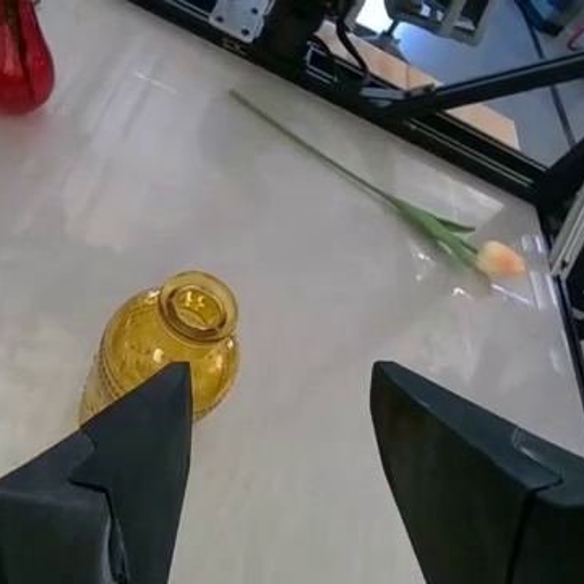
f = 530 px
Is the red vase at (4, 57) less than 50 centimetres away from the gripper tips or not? yes
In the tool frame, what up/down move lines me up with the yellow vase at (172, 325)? down 2.9 centimetres
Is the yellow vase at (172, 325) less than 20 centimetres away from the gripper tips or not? yes
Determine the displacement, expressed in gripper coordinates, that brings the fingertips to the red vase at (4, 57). left 17.3 centimetres, up 8.9 centimetres, forward 30.5 centimetres
